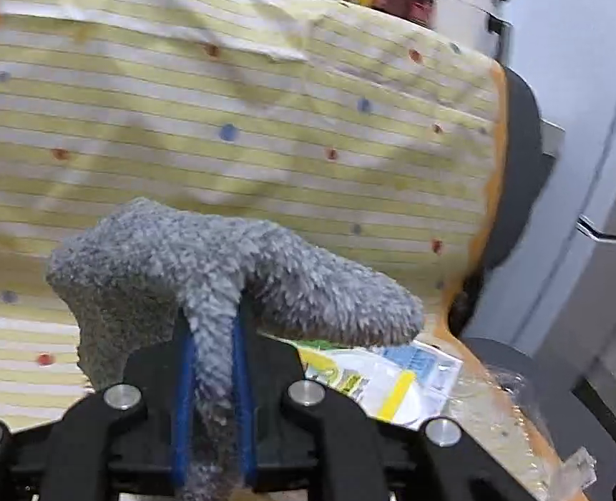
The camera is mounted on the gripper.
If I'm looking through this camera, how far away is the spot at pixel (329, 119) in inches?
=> ~15.3 inches
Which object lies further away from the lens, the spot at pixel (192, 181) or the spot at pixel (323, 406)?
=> the spot at pixel (192, 181)
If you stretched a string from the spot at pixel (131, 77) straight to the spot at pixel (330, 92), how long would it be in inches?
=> ~7.0 inches
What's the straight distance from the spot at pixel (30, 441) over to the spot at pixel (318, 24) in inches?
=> ~15.5 inches
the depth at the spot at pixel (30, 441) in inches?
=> ~2.6 inches
